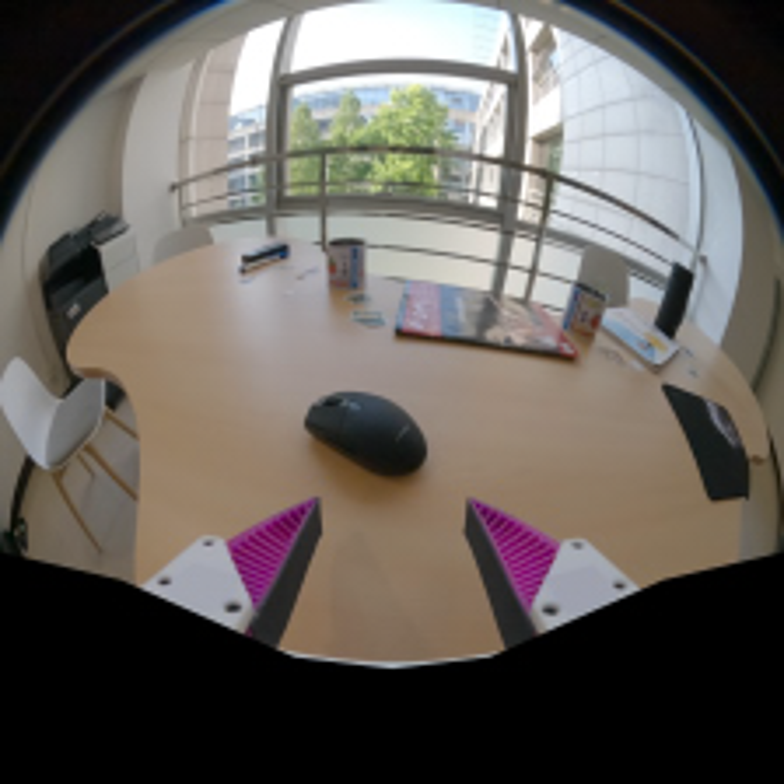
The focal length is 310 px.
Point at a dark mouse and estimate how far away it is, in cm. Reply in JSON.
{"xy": [372, 432], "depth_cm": 23.5}
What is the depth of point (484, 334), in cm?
41.8
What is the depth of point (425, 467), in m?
0.25
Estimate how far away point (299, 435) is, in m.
0.27
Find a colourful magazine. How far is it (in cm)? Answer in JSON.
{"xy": [442, 313], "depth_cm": 46.1}
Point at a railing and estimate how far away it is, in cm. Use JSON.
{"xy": [323, 201], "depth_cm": 154.7}
